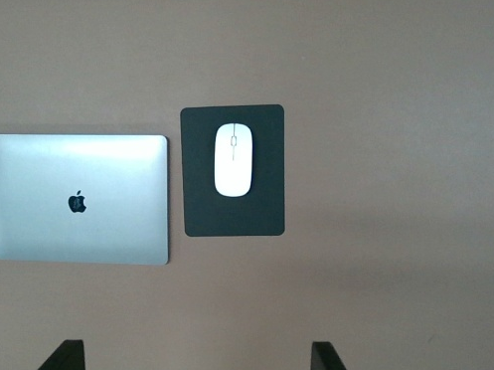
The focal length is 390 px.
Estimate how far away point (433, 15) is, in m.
0.571
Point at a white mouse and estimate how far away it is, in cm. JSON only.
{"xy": [233, 144], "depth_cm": 60.0}
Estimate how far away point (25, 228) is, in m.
0.650
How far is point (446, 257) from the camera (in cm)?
62.3
